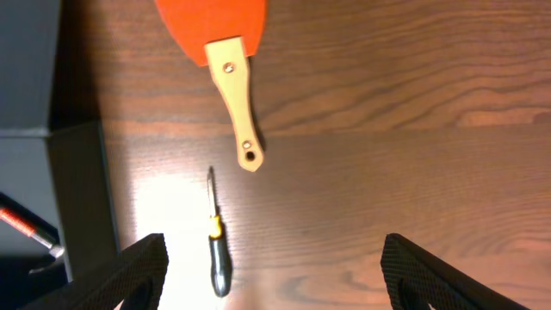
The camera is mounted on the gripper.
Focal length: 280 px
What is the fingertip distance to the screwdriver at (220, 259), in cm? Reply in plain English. Distance from the claw tips to the screwdriver at (220, 259) is estimated at 23.7 cm.
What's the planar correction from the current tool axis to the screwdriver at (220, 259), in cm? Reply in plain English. To center the screwdriver at (220, 259) on the tool axis, the gripper moves 5.9 cm to the left and 16.4 cm down.
